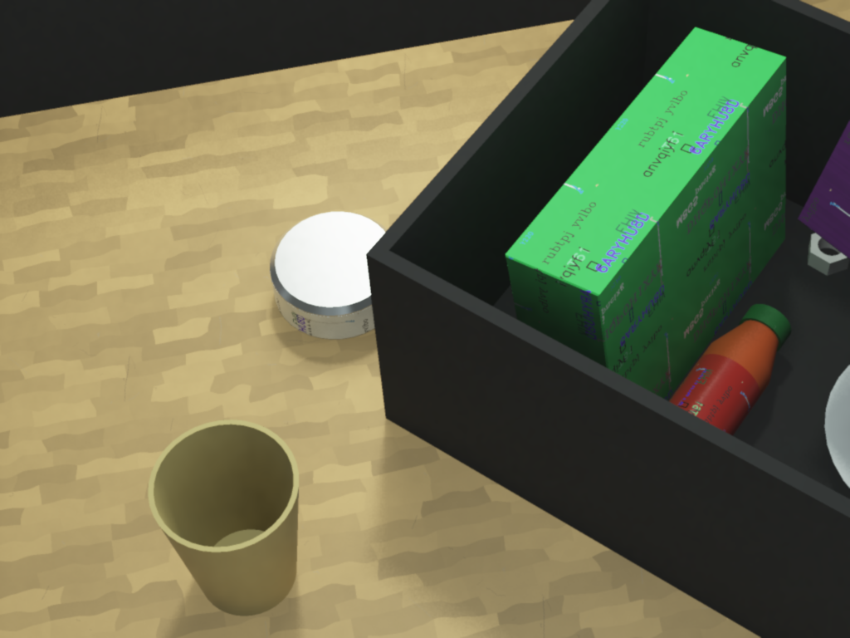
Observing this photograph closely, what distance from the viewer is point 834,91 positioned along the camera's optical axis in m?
1.065

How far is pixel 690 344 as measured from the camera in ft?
3.493

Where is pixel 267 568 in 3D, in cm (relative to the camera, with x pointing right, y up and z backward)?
(-8.8, -13.9, -95.8)

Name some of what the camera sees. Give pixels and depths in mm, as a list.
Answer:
- cup (231,507): 1019 mm
- can (326,274): 1107 mm

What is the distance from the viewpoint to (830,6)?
127.3 centimetres

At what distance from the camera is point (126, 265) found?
1163 millimetres

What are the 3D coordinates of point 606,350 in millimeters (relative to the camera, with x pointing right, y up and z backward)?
(101, -18, -959)

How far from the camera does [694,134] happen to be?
986 millimetres

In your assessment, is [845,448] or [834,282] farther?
[834,282]

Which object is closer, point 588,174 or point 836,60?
point 588,174

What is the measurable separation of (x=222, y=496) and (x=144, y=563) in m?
0.069

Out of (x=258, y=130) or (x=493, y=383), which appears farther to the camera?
(x=258, y=130)

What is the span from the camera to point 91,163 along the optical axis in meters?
1.217

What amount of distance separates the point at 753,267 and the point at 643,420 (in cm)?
25.2

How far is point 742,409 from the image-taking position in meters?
1.036

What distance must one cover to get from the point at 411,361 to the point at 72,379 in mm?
244

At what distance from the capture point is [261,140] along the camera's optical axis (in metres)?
1.222

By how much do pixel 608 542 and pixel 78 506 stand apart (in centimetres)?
32.4
